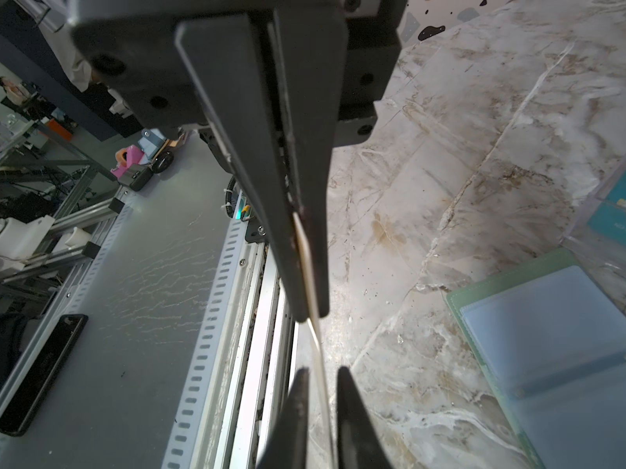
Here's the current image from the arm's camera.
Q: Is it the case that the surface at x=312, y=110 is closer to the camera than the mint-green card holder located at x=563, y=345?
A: yes
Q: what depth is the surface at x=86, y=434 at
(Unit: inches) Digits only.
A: 14.0
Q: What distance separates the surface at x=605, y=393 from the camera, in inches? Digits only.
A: 6.4
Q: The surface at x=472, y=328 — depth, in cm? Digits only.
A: 21.5
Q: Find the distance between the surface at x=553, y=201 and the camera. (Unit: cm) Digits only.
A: 24.1
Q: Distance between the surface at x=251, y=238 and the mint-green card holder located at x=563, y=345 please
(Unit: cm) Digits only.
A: 34.4
